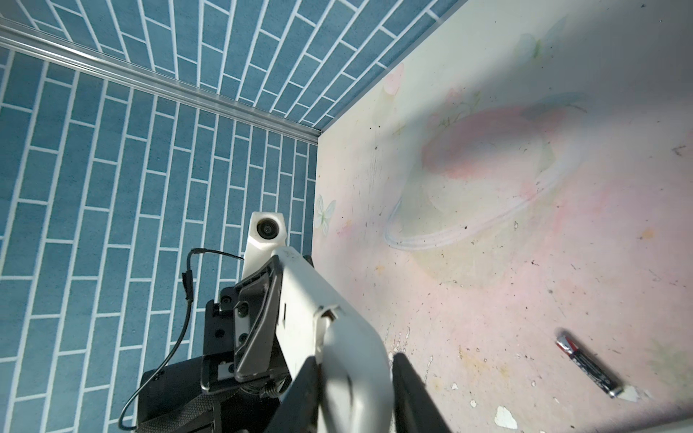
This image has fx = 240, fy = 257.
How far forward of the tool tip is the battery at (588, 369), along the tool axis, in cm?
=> About 5.6 centimetres.
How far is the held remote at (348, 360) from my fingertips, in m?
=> About 0.017 metres.
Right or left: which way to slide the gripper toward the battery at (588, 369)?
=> Right.
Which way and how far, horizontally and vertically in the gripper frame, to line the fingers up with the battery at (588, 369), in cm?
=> Right: 18.1 centimetres / down: 8.5 centimetres.
